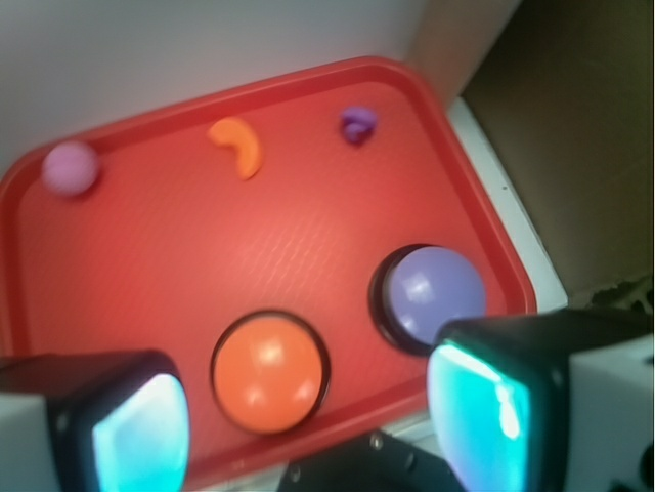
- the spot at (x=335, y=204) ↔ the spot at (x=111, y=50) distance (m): 0.211
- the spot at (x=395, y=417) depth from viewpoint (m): 0.242
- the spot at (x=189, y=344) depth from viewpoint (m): 0.259
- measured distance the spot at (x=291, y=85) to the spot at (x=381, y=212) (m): 0.144
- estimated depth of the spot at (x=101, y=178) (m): 0.292
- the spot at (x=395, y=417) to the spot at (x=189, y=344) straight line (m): 0.164
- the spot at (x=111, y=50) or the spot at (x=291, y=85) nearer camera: spot at (x=111, y=50)
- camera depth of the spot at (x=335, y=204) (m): 0.294
